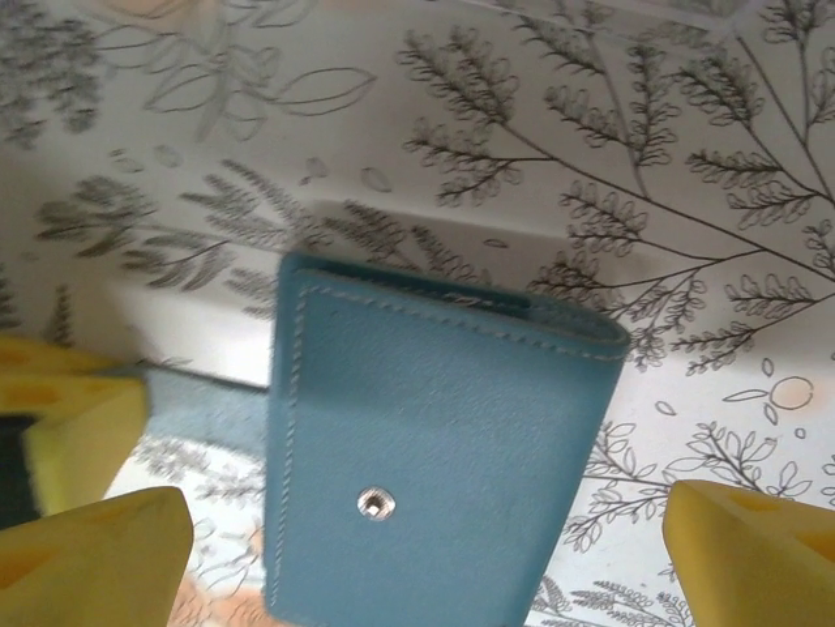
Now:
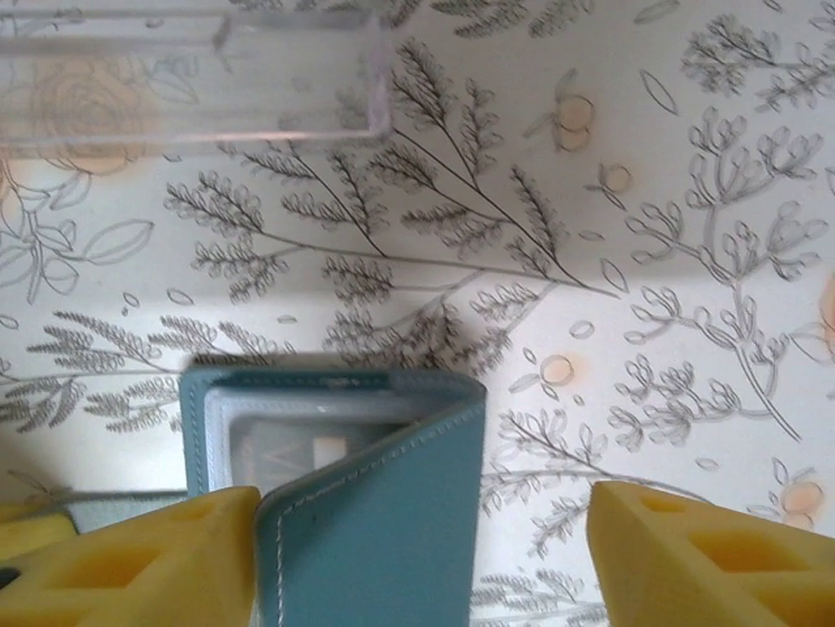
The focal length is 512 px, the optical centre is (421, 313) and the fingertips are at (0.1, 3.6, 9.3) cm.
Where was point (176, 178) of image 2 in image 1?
[423, 26]
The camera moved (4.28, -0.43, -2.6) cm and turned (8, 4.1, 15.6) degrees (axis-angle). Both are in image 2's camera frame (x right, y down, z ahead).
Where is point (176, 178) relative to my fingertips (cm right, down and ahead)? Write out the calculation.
Match in image 1: (423, 26)
Lens distortion: small
With the camera's turn undone = (423, 26) rotated by (-8, -4.1, -15.6) degrees = (324, 125)
Shift in x = 324 - 176 = 148 px
Pixels from centre = 324 - 421 = -97 px
Depth = (focal length · move right - pixels from centre · move ahead) / shift = (512 · 4.28 - (-97) · (-2.6)) / 148 = (2191.36 - 252.2) / 148 = 1939.16 / 148 = 13.1 cm
Right of the camera = (x - centre x) · depth / focal length = (176 - 421) · 13.1 / 512 = -6.3 cm
Down from the camera = (y - centre y) · depth / focal length = (178 - 313) · 13.1 / 512 = -3.5 cm
Offset = (right, down, depth) - fingertips = (-6.3, -3.5, 13.1) - (0.1, 3.6, 9.3) = (-6.4, -7.1, 3.8) cm
Would closing now pinch that exact spot? no
